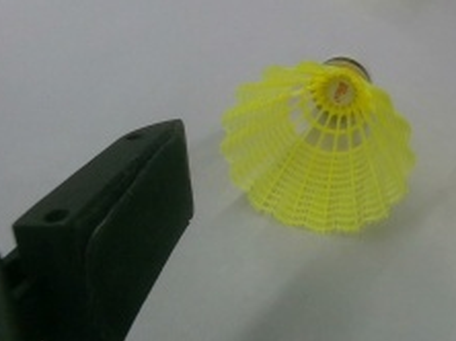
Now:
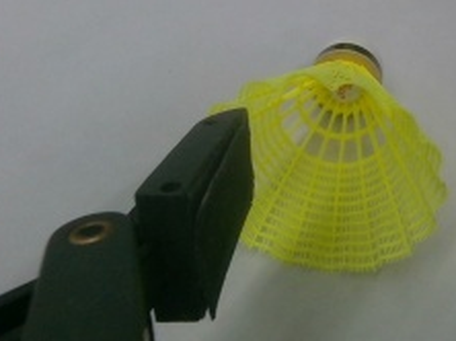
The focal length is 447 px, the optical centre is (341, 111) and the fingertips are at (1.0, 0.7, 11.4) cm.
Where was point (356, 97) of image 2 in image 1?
[349, 101]
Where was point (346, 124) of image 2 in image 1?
[339, 122]
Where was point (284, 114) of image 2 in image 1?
[290, 109]
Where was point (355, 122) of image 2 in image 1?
[348, 121]
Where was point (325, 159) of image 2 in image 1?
[321, 148]
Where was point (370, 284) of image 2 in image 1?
[355, 243]
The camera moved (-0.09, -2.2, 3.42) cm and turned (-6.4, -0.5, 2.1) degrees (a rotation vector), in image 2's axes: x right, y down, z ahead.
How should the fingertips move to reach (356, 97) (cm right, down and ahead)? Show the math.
Match in image 1: (349, 101)
Lens distortion: small
With the camera's turn undone = (349, 101) rotated by (6.4, 0.5, -2.1) degrees = (352, 50)
Shift in y = 50 - 97 = -47 px
Pixels from centre = 50 - 111 = -61 px
Depth = (focal length * move down - pixels from centre * move ahead) / shift = (447 * (-2.2) - (-61) * 3.42) / (-47) = (-983.4 - (-208.62)) / (-47) = -774.78 / (-47) = 16.5 cm
Right of the camera = (x - centre x) * depth / focal length = (356 - 341) * 16.5 / 447 = 0.6 cm
Down from the camera = (y - centre y) * depth / focal length = (97 - 111) * 16.5 / 447 = -0.5 cm
From the fingertips = (right, down, depth) - fingertips = (0.6, -0.5, 16.5) - (1.0, 0.7, 11.4) = (-0.4, -1.2, 5.1) cm
If I closed now, would that point be between the fingertips? no
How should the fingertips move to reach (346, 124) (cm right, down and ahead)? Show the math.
Match in image 1: (339, 122)
Lens distortion: small
With the camera's turn undone = (339, 122) rotated by (6.4, 0.5, -2.1) degrees = (342, 72)
Shift in y = 72 - 124 = -52 px
Pixels from centre = 72 - 111 = -39 px
Depth = (focal length * move down - pixels from centre * move ahead) / shift = (447 * (-2.2) - (-39) * 3.42) / (-52) = (-983.4 - (-133.38)) / (-52) = -850.02 / (-52) = 16.3 cm
Right of the camera = (x - centre x) * depth / focal length = (346 - 341) * 16.3 / 447 = 0.2 cm
Down from the camera = (y - centre y) * depth / focal length = (124 - 111) * 16.3 / 447 = 0.5 cm
From the fingertips = (right, down, depth) - fingertips = (0.2, 0.5, 16.3) - (1.0, 0.7, 11.4) = (-0.8, -0.2, 4.9) cm
If I closed now, would that point be between the fingertips? no
